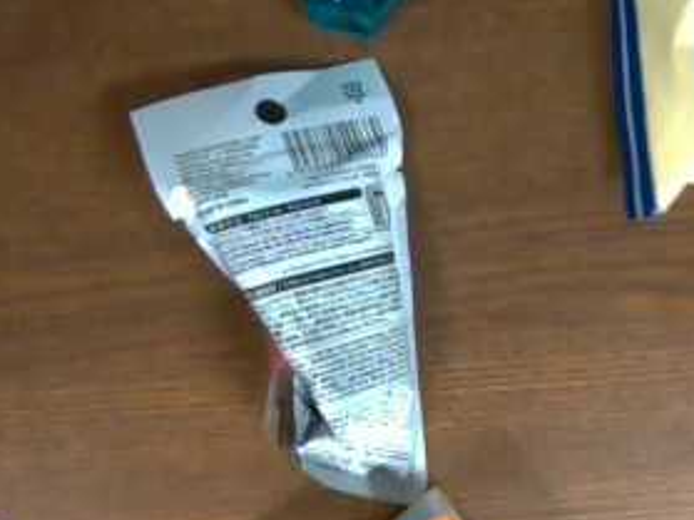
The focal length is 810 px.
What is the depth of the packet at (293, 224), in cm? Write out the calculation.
Physical span ~ 13.2 cm
Edge pixels: (255, 79), (365, 492)
Span in the image = sqrt((365 - 255)**2 + (492 - 79)**2) = 427 px
Distance from the camera = focal length * physical span / span in the image = 810 * 13.2 / 427 = 25.0 cm
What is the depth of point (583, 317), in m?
0.270
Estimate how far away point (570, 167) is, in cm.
26.9
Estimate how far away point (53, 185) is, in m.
0.257
